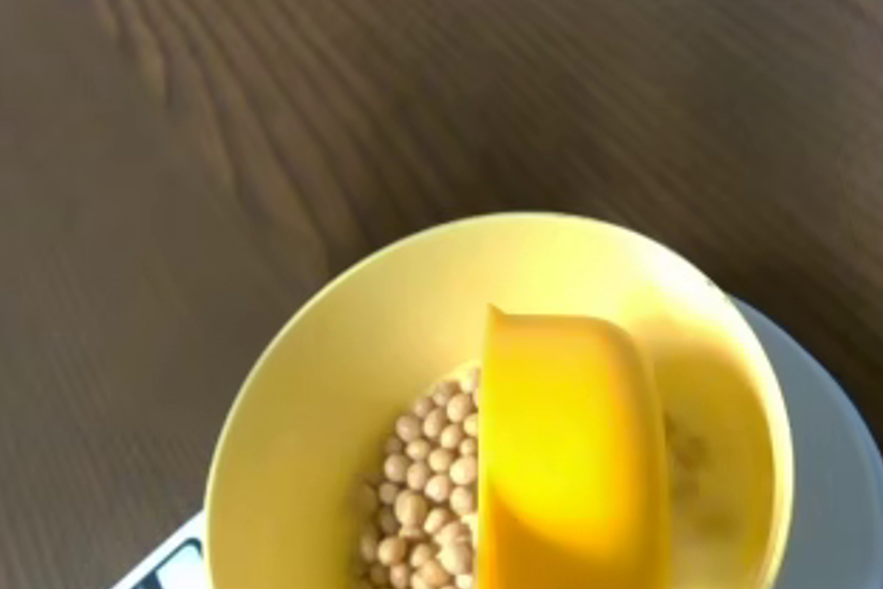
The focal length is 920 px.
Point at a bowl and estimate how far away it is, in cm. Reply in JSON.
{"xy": [389, 332], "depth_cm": 22.2}
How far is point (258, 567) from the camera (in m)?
0.199
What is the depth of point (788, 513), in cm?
15.4
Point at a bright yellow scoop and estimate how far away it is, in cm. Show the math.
Pixel: (570, 403)
Opposite edges: (478, 489), (665, 492)
Apparent size = √((665 - 478)² + (492 - 489)²) = 187 px
Physical size ≈ 3.1 cm
Depth = focal length × physical size / apparent size = 920 × 3.1 / 187 = 15.3 cm
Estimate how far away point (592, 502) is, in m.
0.143
